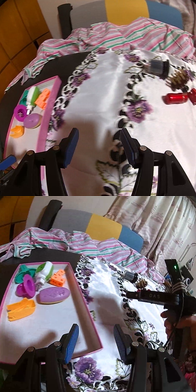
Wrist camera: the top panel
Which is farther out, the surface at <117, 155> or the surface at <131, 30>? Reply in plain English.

It would be the surface at <131, 30>.

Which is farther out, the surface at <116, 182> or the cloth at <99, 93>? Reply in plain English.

It would be the cloth at <99, 93>.

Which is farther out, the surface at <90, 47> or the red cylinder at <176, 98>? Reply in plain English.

It would be the surface at <90, 47>.

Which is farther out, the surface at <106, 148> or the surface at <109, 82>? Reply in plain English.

It would be the surface at <109, 82>.

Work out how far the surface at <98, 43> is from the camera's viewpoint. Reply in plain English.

About 50.6cm.

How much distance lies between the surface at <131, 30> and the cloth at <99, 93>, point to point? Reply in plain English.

Roughly 55.6cm.

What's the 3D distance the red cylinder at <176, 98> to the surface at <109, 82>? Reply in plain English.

I'd say 17.6cm.

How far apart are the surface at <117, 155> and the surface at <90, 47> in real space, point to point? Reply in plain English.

Estimated: 58.7cm.

